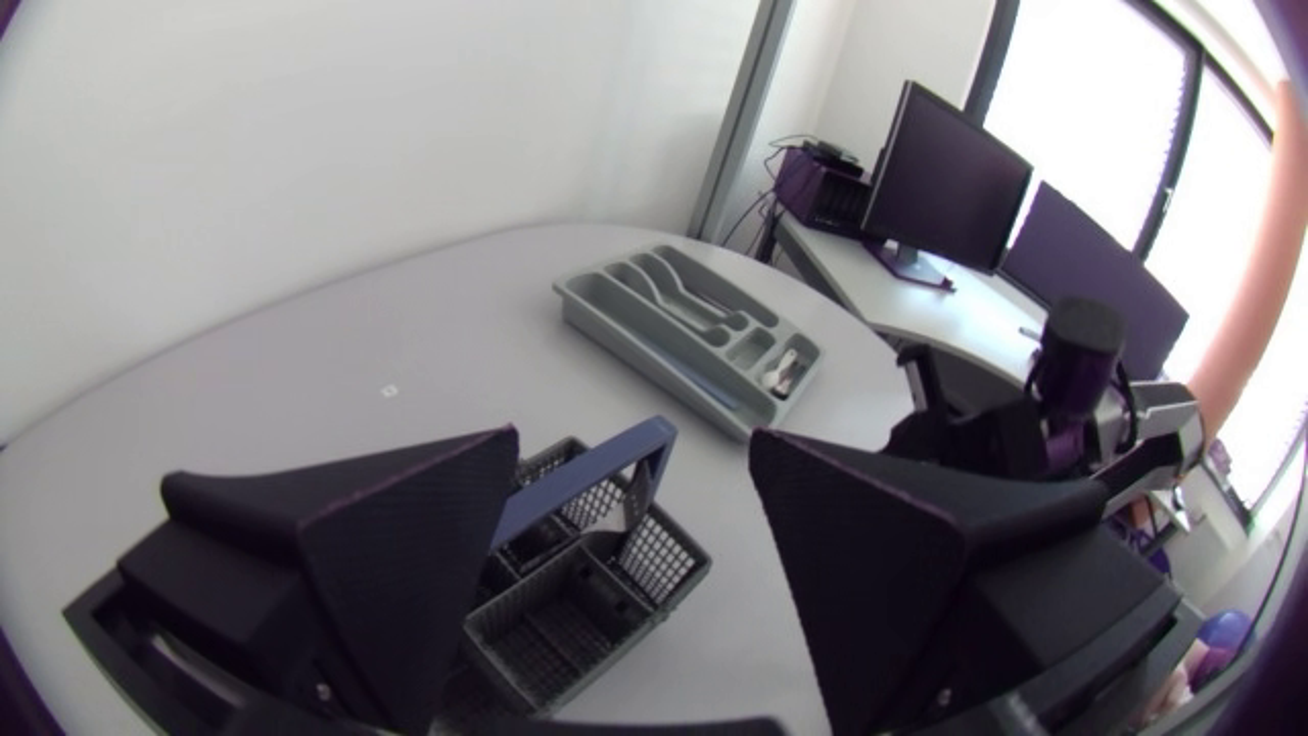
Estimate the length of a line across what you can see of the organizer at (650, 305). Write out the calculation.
Physical size: about 35.7 cm
Edges: (599, 266), (793, 402)
Apparent size = sqrt((793 - 599)^2 + (402 - 266)^2) = 237 px
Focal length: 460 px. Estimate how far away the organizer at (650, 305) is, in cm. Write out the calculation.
Depth = focal length * physical size / apparent size = 460 * 35.7 / 237 = 69.3 cm
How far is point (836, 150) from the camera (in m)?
1.253
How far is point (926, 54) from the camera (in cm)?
150.4
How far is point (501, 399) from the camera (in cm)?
52.5
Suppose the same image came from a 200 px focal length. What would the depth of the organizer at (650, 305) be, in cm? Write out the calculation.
Depth = focal length * physical size / apparent size = 200 * 35.7 / 237 = 30.1 cm
